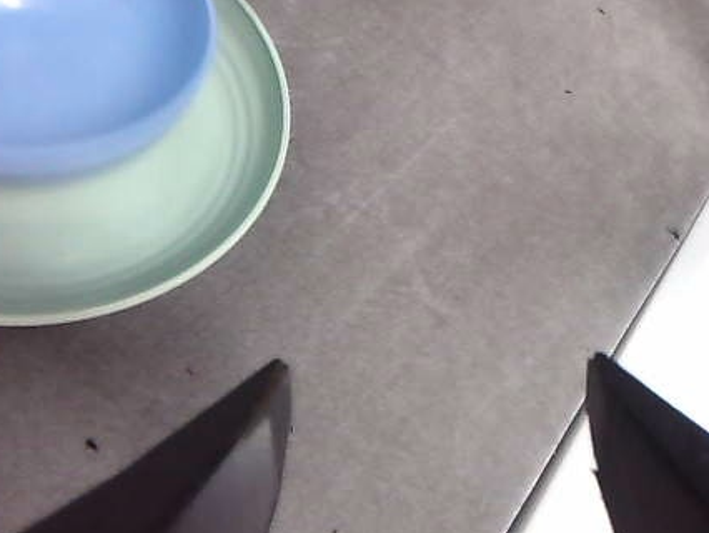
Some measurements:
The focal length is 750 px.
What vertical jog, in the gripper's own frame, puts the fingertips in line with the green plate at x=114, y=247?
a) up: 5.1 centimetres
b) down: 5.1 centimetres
b
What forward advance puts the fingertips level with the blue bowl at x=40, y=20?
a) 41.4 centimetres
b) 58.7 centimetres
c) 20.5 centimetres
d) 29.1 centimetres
c
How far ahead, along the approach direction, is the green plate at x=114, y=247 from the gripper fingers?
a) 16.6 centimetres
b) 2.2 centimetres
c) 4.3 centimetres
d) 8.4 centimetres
a
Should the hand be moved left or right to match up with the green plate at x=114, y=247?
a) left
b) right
a
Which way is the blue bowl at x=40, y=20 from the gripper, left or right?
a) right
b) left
b
